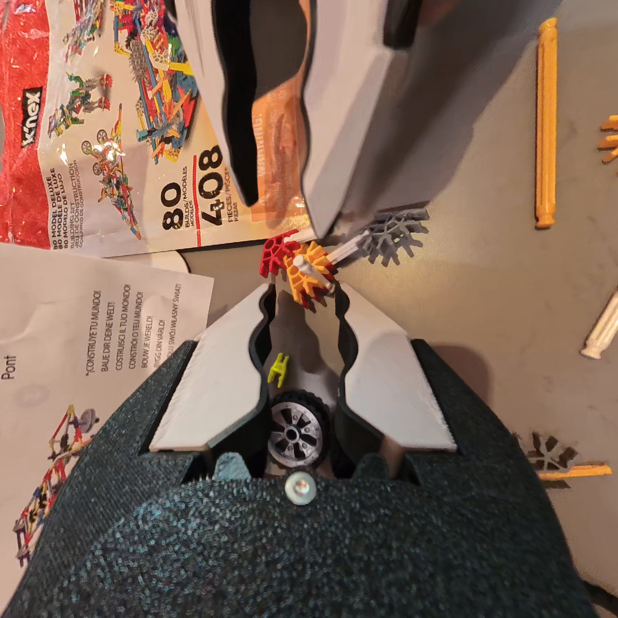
Query: For this image, determine the depth of the short white rod @ (611, 323). Give it in m. Just the number.
Result: 0.113
Query: Please tell me whether the printed toy bag @ (123, 130) or the spot at pixel (455, 219) is farther from the camera.
Result: printed toy bag @ (123, 130)
Query: The instruction sheet @ (70, 340) and the long orange rod @ (546, 123): how much farther off is the second one in m? Just the number.
Result: 0.047
Query: camera to the yellow-green clip @ (279, 368) distance pls
Give it in m. Just the number.
Result: 0.164
Query: Which is at less depth: the spot at pixel (156, 162) or the small wheel @ (294, 435)?
Result: small wheel @ (294, 435)
Query: Is it the case that the spot at pixel (43, 222) is closer to the camera than the spot at pixel (223, 326)?
Result: no
Query: Tell me by how much the spot at pixel (188, 125) is farther from the camera than the spot at pixel (458, 36). Give it in m. Just the number.
Result: 0.046
